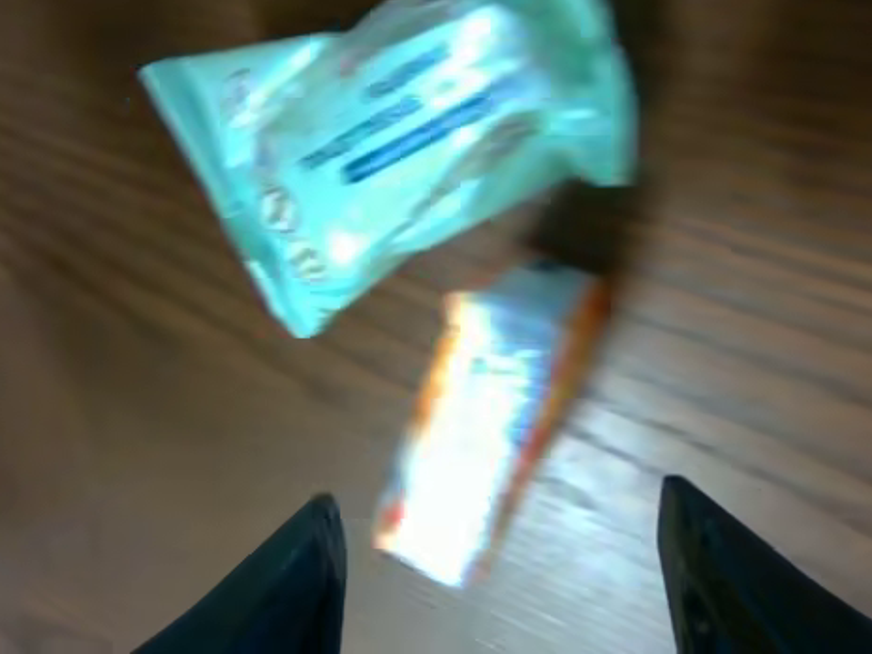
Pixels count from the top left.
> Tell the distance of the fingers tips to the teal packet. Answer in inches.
3.4 inches
